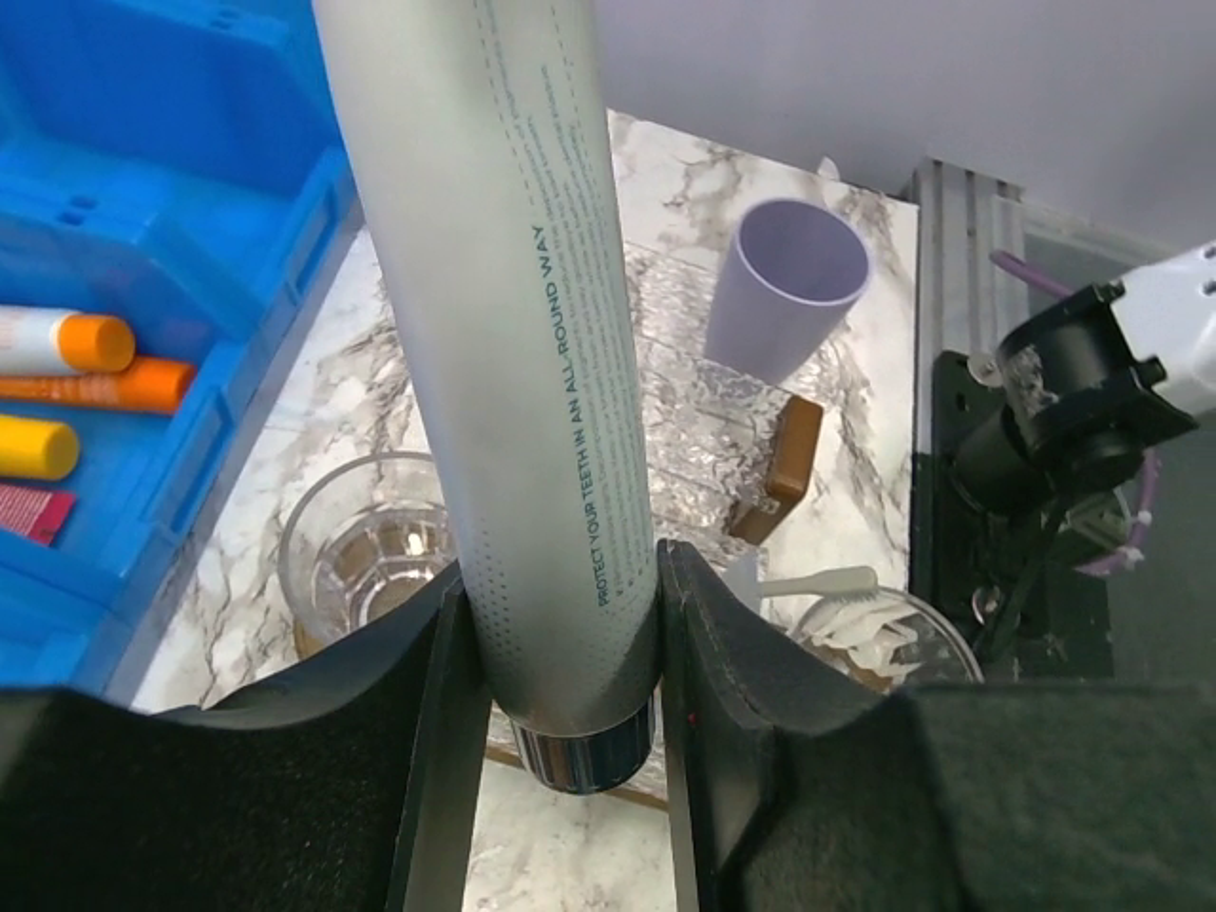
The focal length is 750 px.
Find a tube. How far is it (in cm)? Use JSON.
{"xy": [470, 109], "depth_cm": 7.6}
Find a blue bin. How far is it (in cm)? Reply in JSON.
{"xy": [179, 189], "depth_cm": 47.4}
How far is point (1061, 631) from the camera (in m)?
0.439
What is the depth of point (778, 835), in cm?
5.6
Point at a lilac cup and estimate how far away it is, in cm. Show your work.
Position in the image: (795, 266)
Opposite edges: (724, 266), (843, 317)
Size in the image = √((843 - 724)² + (317 - 266)²) = 129 px
True size ≈ 6.9 cm
Depth = focal length · true size / size in the image = 750 · 6.9 / 129 = 40.1 cm
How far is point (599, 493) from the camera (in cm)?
10.3
